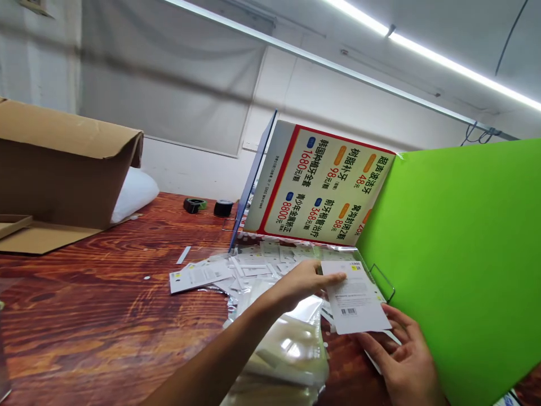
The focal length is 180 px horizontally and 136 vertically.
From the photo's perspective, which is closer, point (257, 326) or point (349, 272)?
point (257, 326)

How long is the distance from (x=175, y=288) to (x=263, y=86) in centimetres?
205.7

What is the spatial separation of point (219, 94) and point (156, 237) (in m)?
1.707

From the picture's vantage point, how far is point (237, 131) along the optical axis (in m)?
1.869

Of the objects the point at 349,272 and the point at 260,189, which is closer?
the point at 349,272

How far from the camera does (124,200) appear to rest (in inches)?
30.96

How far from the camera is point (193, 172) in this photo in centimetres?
211.5

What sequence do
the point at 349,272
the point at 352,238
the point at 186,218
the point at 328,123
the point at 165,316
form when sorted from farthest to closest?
the point at 328,123 → the point at 186,218 → the point at 352,238 → the point at 165,316 → the point at 349,272

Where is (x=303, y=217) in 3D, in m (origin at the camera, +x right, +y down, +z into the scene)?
(0.147, 0.085, 0.782)

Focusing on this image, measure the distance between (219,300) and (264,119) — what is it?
1993mm

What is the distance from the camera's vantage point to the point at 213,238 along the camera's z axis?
77.8 centimetres

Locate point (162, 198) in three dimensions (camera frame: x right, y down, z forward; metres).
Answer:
(-0.621, -0.033, 1.202)

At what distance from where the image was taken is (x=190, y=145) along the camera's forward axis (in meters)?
1.864

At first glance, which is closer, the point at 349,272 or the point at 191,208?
the point at 349,272

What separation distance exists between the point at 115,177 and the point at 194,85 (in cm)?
148.8

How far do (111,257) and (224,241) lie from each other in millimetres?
309

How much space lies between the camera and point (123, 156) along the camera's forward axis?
0.660 metres

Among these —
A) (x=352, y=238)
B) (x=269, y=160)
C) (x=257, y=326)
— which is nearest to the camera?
(x=257, y=326)

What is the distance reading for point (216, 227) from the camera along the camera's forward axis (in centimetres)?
88.8

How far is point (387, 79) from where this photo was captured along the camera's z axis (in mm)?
1537

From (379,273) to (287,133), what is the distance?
2.373 feet

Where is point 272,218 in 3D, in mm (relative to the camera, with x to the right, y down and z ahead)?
(15, 88, 792)

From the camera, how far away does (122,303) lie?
439 mm
